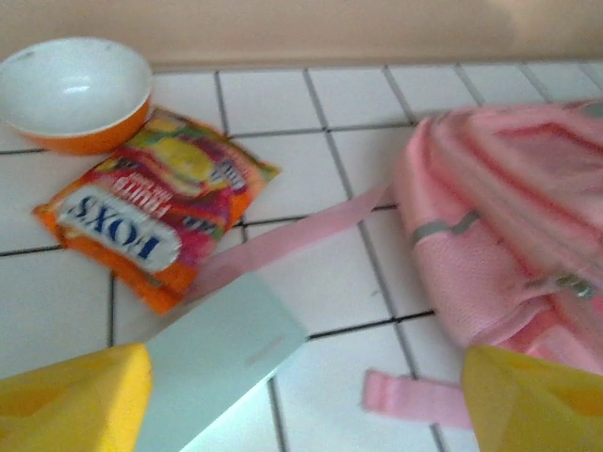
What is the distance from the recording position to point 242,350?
0.232 metres

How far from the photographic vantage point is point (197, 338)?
0.759 ft

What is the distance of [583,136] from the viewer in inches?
12.91

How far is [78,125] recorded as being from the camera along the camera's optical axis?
31.0 centimetres

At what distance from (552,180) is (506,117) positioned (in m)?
0.078

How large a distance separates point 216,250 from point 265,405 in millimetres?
116

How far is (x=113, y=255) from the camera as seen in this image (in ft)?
0.841

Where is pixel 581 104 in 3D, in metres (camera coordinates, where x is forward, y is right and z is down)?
(0.356, 0.272, -0.120)

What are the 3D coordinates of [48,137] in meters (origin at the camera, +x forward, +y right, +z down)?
(0.266, -0.181, -0.065)

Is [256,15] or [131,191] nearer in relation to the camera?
[131,191]

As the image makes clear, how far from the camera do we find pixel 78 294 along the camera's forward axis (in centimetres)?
25.9

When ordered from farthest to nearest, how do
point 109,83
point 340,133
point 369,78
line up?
point 369,78 → point 340,133 → point 109,83

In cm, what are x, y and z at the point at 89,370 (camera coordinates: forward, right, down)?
(7.5, -4.3, 2.9)

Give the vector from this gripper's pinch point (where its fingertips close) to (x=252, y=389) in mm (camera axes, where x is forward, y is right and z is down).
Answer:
(130, -30, 63)

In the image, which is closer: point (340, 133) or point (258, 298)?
point (258, 298)

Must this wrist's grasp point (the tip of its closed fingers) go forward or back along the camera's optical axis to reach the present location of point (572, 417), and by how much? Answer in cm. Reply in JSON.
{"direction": "back", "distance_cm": 3.3}

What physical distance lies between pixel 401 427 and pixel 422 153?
20.9 centimetres

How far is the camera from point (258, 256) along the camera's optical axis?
291mm

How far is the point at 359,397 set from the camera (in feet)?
0.811

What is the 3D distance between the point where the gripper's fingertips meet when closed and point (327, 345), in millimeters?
177

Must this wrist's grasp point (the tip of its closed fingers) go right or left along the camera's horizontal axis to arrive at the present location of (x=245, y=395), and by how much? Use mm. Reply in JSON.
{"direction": "left", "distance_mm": 34}

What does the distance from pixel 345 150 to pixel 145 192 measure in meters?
0.190

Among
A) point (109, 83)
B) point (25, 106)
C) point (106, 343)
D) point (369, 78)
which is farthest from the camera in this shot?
point (369, 78)

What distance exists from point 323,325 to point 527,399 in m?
0.206

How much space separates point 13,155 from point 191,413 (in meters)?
0.267

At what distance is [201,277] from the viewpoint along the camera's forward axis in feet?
0.899

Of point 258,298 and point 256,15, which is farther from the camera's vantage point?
point 256,15
